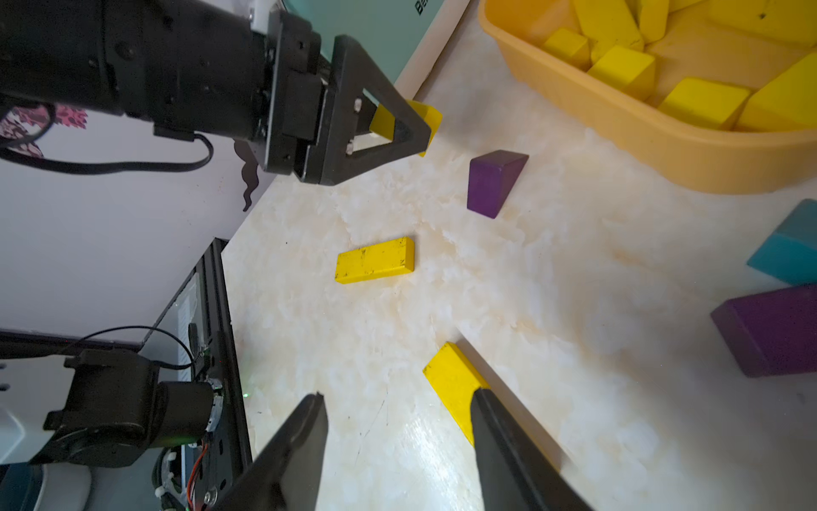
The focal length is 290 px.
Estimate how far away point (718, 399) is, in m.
0.139
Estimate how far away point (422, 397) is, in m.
0.221
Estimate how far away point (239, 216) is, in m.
0.576
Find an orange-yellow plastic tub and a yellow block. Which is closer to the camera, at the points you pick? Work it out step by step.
Orange-yellow plastic tub: at (707, 160), depth ≈ 13.5 cm
Yellow block: at (384, 259), depth ≈ 27.3 cm
Depths: 13.5 < 27.3
Answer: orange-yellow plastic tub
